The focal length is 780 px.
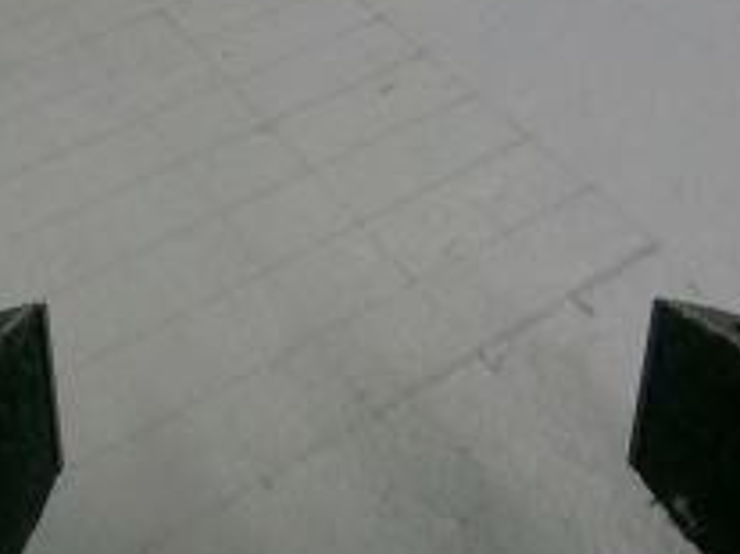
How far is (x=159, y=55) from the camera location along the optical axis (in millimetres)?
206

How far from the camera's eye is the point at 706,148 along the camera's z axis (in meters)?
0.190

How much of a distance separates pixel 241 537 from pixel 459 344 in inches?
2.18

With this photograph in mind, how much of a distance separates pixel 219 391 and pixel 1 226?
2.66 inches

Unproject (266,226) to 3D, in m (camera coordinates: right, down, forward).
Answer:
(-0.023, -0.011, 0.169)

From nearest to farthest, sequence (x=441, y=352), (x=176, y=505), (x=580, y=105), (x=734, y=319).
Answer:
(x=734, y=319) → (x=176, y=505) → (x=441, y=352) → (x=580, y=105)

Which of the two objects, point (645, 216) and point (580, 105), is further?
point (580, 105)

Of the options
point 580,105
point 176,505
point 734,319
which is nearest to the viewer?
point 734,319

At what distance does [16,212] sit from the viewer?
16.9cm

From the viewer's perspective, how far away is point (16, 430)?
84 mm

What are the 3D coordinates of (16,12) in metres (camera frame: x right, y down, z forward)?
(-0.103, -0.077, 0.217)

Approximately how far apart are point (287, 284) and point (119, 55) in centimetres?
9.2

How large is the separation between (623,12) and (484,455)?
0.462 ft

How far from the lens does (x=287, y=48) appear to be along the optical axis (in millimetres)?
209

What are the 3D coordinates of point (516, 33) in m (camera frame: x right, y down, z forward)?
(0.038, -0.064, 0.216)

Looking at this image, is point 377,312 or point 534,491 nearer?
point 534,491

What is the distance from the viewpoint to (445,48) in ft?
0.693

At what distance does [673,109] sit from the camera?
7.80 inches

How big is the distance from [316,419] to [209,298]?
0.035 metres

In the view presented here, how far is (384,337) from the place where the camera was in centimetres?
15.2

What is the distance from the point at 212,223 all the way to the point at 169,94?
47mm

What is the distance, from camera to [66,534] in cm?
12.3

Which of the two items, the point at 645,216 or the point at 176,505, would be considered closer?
the point at 176,505
